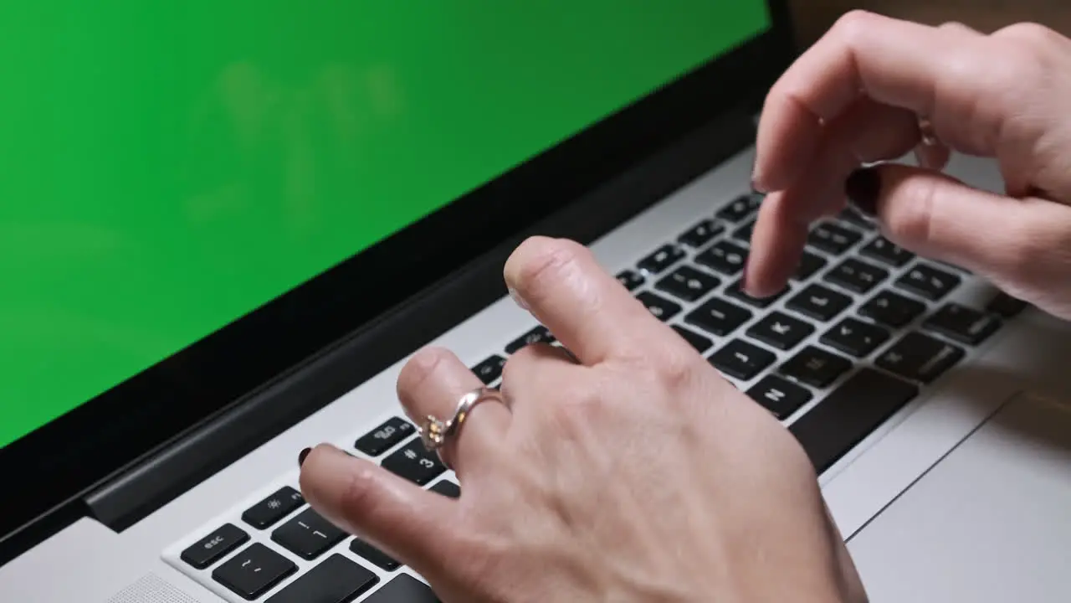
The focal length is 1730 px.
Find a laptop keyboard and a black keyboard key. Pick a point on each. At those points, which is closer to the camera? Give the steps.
Laptop keyboard: pixel (685, 285), depth: about 51.5 cm
Black keyboard key: pixel (849, 415), depth: about 45.9 cm
Compare the depths: 45.9 < 51.5
Closer: black keyboard key
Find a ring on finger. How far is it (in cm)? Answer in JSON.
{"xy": [454, 423], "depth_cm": 39.4}
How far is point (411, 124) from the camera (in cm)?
50.8
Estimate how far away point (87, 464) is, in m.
0.452
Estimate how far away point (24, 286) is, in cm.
43.5
